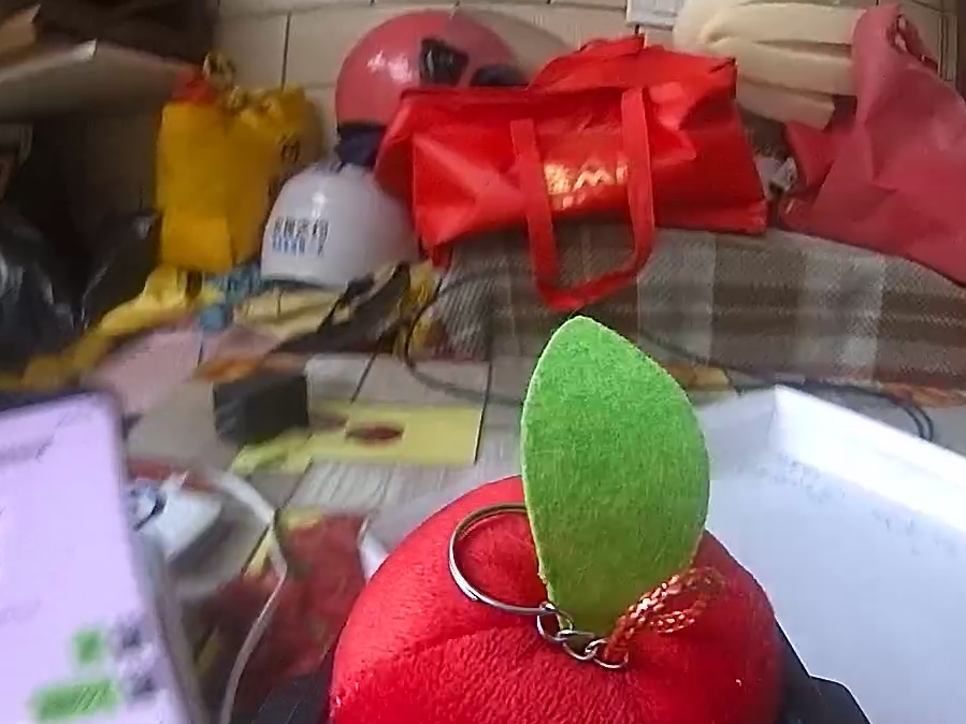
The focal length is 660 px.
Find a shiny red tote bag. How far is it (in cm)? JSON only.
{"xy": [579, 157], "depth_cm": 60.8}
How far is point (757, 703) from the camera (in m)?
0.082
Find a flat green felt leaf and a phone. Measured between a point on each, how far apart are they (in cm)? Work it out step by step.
Flat green felt leaf: pixel (611, 501), depth ≈ 8.2 cm
Phone: pixel (31, 608), depth ≈ 11.2 cm
Gap across the image ≈ 12.9 cm
Depth gap = 11.2 - 8.2 = 3.0 cm
Distance = √(gap across the image² + depth gap²) = √(12.9² + 3.0²) = 13.2 cm
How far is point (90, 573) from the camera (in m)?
0.123
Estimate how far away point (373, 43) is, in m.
0.668
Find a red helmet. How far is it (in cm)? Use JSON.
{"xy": [407, 55], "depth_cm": 65.5}
